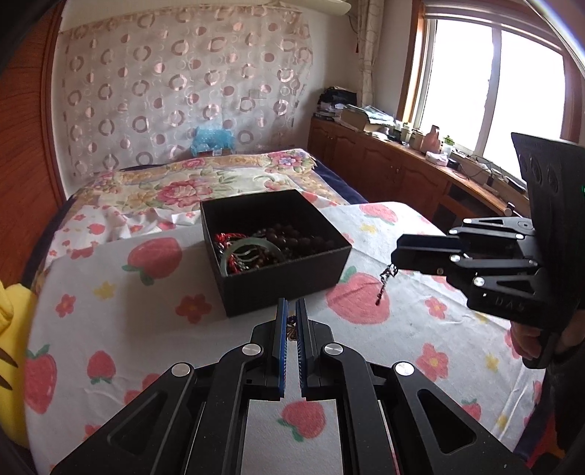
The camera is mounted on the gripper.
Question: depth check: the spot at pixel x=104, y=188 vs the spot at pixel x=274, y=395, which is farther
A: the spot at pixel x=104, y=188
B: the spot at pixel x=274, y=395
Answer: A

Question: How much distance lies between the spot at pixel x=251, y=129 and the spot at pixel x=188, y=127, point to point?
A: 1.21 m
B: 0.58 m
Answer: B

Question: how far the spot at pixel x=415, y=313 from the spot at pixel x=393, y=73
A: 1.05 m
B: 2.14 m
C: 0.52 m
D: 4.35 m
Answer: B

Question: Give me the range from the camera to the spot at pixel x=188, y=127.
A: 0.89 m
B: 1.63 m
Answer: B

